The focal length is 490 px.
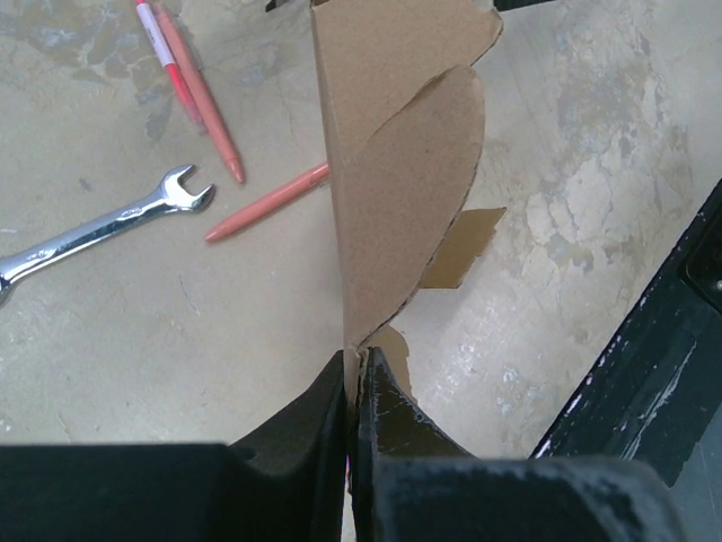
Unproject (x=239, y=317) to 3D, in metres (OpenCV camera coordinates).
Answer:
(-0.084, 0.033, 0.341)

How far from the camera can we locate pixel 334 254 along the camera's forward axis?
0.362 m

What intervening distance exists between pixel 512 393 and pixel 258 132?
279 mm

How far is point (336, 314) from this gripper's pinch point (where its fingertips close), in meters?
0.208

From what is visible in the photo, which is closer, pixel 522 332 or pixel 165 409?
pixel 165 409

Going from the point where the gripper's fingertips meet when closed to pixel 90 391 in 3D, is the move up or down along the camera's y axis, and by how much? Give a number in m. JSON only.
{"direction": "down", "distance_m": 0.051}

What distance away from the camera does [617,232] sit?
0.420 m

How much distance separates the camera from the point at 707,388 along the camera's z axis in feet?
1.333

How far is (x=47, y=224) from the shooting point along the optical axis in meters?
0.325

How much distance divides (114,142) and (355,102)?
273mm

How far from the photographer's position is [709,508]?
38.7cm

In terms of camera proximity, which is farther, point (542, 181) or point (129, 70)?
point (542, 181)

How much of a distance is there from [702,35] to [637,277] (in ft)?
0.920

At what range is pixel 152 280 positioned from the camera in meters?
0.333

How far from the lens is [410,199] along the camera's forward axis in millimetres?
124

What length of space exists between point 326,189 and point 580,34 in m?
0.295

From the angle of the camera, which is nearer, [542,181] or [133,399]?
[133,399]

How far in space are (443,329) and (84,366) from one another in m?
0.247

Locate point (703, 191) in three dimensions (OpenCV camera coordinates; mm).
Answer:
(333, -77, 450)

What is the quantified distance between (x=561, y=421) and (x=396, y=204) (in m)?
0.325

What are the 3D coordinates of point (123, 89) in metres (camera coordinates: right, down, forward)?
(-0.167, -0.128, 0.349)

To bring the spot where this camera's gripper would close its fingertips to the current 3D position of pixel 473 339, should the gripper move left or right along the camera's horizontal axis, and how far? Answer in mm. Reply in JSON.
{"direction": "right", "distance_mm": 88}

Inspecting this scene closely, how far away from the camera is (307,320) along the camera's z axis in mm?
350

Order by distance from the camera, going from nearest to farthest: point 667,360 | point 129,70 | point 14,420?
1. point 14,420
2. point 129,70
3. point 667,360

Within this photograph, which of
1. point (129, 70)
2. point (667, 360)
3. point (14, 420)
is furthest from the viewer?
point (667, 360)

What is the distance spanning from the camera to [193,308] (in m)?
0.335

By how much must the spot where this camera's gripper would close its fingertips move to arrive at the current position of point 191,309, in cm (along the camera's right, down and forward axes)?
(-11.5, 0.1, 18.7)
